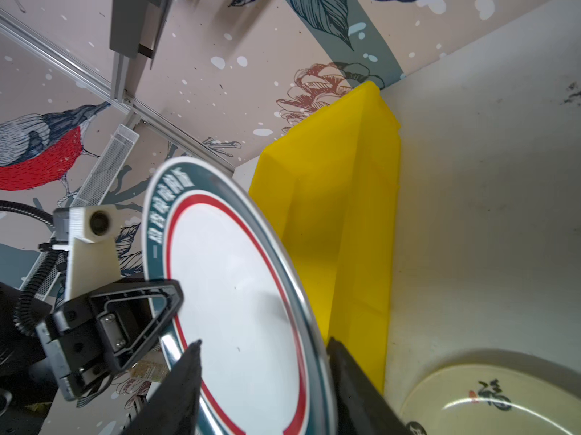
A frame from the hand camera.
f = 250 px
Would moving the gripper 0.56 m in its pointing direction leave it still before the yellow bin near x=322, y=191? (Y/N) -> N
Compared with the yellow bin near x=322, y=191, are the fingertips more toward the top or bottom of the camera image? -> Bottom
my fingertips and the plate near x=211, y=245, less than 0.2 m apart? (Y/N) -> Y
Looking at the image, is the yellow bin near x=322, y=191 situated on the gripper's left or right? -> Right
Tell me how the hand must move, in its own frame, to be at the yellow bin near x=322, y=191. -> 0.107 m right, 0.074 m down and 0.341 m forward
